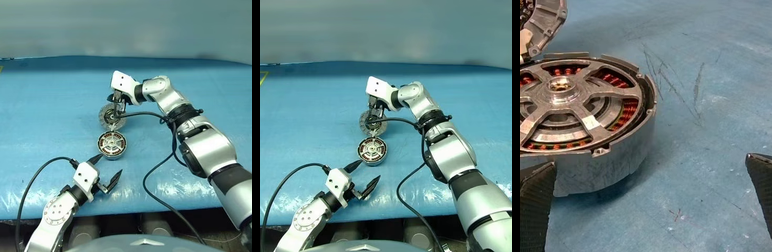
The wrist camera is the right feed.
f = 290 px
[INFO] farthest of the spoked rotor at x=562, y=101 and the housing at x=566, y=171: spoked rotor
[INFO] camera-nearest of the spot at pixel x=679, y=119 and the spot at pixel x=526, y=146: spot at pixel x=526, y=146
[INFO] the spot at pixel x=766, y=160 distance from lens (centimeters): 9.8
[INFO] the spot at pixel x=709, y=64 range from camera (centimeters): 24.8
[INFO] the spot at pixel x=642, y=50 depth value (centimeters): 25.9
